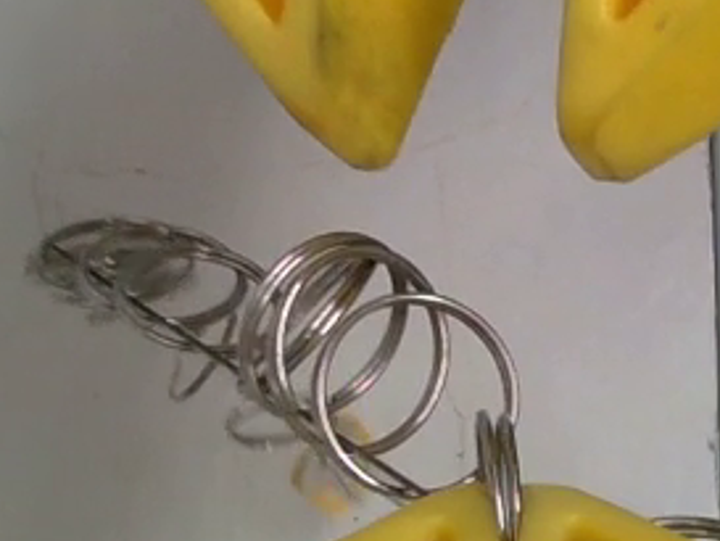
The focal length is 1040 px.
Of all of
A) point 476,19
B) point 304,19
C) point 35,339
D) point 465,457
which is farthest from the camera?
point 476,19

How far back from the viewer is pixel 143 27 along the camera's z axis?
1.259 ft

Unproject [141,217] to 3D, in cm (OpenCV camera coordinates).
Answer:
(-7.1, -1.8, 35.4)

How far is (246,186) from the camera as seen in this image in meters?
0.356

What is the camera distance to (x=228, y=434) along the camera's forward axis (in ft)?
1.065

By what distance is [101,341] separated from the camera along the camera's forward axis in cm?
34.0

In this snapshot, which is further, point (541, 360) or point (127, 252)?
point (127, 252)

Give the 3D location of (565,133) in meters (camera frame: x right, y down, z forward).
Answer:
(0.016, -0.011, 0.081)

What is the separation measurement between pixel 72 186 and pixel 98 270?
3.4 centimetres

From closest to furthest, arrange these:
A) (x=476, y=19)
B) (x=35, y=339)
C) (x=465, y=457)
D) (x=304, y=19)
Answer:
1. (x=304, y=19)
2. (x=465, y=457)
3. (x=35, y=339)
4. (x=476, y=19)

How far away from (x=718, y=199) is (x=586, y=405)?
0.280 feet

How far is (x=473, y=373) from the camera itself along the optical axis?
32.4 cm

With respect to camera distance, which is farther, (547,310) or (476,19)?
(476,19)

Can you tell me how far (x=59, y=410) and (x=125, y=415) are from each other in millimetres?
20

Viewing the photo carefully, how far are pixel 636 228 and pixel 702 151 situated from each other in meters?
0.039

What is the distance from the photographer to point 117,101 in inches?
14.68

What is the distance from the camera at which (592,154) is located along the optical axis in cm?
8.1

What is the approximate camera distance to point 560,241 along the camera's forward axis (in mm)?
338

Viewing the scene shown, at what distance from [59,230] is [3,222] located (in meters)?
0.019

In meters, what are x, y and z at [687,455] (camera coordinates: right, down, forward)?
(0.098, 0.055, 0.308)

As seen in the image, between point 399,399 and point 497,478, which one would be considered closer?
point 497,478

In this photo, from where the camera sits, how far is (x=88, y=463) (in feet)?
1.070

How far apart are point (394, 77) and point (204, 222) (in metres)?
0.257
